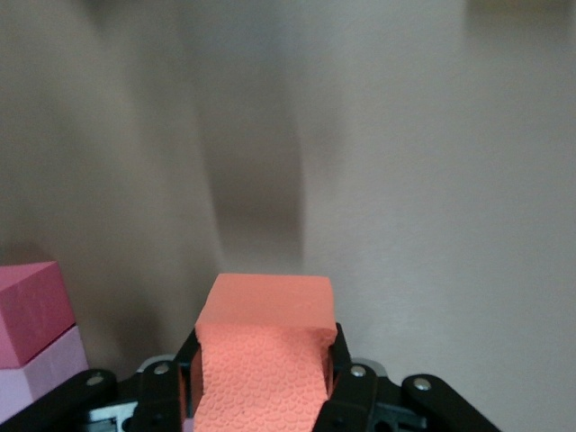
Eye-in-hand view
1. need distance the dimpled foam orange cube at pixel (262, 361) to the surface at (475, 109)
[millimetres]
212 millimetres
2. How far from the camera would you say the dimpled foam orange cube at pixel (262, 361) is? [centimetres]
13.4 centimetres
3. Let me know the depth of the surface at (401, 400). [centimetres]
10.8 centimetres
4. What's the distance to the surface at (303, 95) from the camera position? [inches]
9.5 inches
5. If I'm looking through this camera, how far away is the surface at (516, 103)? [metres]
0.231 metres
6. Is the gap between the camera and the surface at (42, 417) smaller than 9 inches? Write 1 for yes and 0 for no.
1
